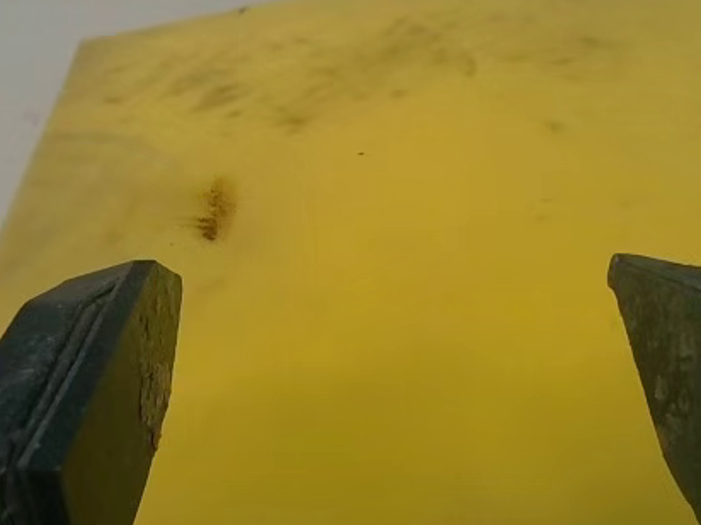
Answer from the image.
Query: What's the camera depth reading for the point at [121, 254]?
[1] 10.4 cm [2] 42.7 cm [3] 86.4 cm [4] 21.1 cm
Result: [4] 21.1 cm
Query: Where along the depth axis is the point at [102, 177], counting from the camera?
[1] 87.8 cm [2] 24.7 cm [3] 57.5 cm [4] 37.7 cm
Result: [2] 24.7 cm
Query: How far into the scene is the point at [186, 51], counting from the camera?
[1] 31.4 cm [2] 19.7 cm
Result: [1] 31.4 cm
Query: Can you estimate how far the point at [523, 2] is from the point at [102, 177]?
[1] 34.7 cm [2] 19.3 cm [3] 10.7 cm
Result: [2] 19.3 cm
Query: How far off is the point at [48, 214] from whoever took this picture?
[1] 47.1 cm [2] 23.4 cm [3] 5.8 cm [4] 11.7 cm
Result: [2] 23.4 cm
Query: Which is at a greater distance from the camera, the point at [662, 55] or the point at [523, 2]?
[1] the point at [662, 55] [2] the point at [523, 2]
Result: [2] the point at [523, 2]
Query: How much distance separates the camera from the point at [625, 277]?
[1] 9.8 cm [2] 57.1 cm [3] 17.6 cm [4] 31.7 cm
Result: [1] 9.8 cm
